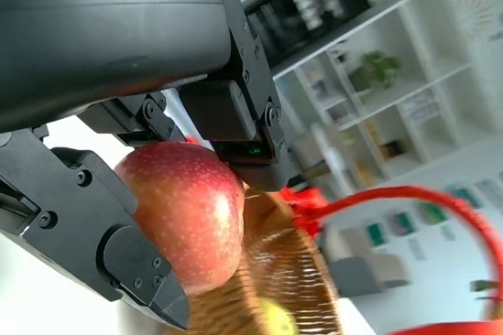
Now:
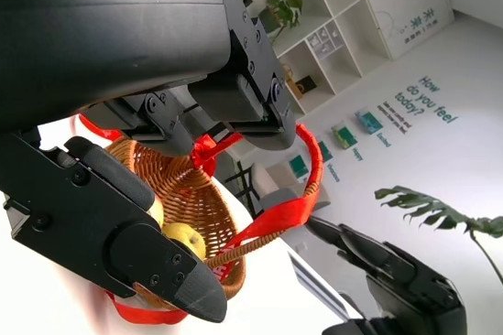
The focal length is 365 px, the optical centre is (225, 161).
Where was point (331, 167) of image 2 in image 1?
[415, 243]
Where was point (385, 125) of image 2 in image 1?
[484, 206]
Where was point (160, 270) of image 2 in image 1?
on the gripper
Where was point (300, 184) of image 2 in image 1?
[375, 255]
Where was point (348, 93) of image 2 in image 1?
[442, 164]
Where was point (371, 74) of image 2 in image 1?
[471, 147]
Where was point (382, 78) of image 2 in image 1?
[485, 152]
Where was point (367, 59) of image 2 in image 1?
[468, 131]
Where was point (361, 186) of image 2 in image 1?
[449, 270]
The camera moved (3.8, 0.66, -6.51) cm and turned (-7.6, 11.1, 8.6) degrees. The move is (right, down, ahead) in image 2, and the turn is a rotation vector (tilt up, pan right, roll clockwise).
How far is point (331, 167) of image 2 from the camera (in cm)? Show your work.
Same point in image 1: (415, 243)
Lens distortion: small
Corrected for the turn = (415, 243) rotated by (7.6, -11.1, -8.6) degrees = (336, 168)
Shift in x = 336 - 331 = 5 px, too small to triangulate
Depth by eye ≈ 355.2 cm
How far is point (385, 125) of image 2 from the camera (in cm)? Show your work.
Same point in image 1: (484, 206)
Lens distortion: small
Corrected for the turn = (484, 206) rotated by (7.6, -11.1, -8.6) degrees = (389, 125)
Shift in x = 389 - 385 = 4 px, too small to triangulate
Depth by eye ≈ 344.8 cm
